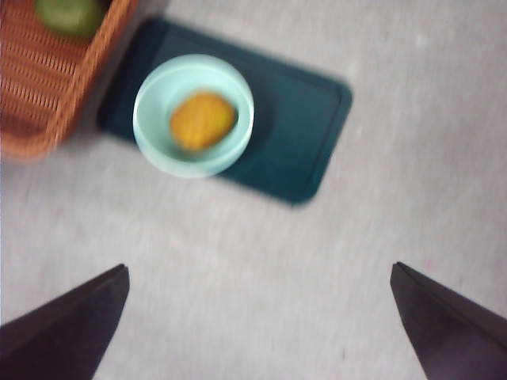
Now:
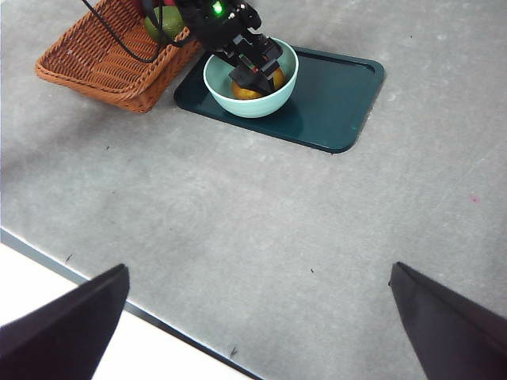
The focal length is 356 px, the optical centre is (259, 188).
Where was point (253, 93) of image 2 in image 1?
[198, 138]
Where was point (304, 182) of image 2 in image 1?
[263, 245]
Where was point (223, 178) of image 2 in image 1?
[173, 240]
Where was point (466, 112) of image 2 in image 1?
[434, 156]
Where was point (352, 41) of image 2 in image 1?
[318, 38]
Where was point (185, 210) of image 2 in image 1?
[135, 282]
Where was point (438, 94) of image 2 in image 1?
[408, 129]
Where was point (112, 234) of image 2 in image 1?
hidden
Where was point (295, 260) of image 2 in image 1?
[255, 337]
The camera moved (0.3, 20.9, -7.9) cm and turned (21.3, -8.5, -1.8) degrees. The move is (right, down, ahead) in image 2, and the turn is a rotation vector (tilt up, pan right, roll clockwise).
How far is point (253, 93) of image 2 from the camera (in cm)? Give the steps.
Match in image 1: (198, 138)
Lens distortion: small
Corrected for the turn = (198, 138) rotated by (-21.3, 8.5, 1.8) degrees = (251, 271)
Shift in y = 271 − 93 = 178 px
Pixels from centre = 271 − 188 = 83 px
Depth = (focal length × move down − pixels from centre × move ahead) / shift = (356 × 20.9 − 83 × (-7.9)) / 178 = (7440.4 − (-655.7)) / 178 = 8096.1 / 178 = 45.5 cm
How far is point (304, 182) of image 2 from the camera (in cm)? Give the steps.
Match in image 1: (263, 245)
Lens distortion: small
Corrected for the turn = (263, 245) rotated by (-21.3, 8.5, 1.8) degrees = (317, 400)
Shift in y = 400 − 182 = 218 px
Pixels from centre = 400 − 188 = 212 px
Depth = (focal length × move down − pixels from centre × move ahead) / shift = (356 × 20.9 − 212 × (-7.9)) / 218 = (7440.4 − (-1674.8)) / 218 = 9115.2 / 218 = 41.8 cm
